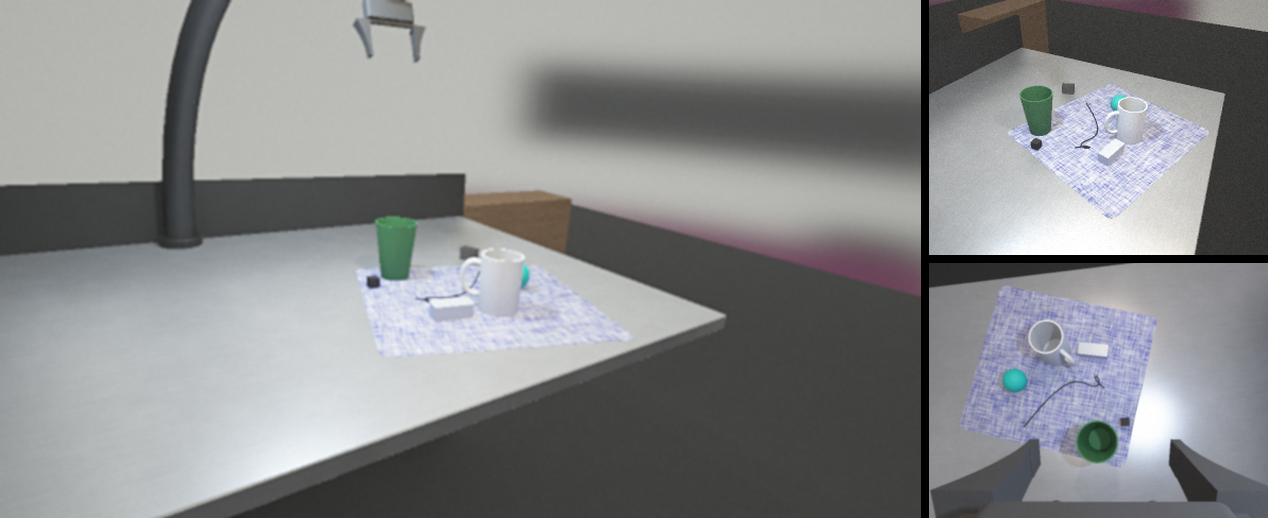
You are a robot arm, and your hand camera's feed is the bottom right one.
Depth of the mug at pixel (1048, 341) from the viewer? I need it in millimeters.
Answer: 593 mm
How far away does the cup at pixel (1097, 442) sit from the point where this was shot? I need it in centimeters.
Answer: 54.8 cm
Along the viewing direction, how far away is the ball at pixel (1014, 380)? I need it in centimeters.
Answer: 53.0 cm
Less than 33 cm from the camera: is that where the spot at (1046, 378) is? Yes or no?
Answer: no
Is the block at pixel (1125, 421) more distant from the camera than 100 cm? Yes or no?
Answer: no
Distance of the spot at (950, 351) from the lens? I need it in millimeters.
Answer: 608 mm
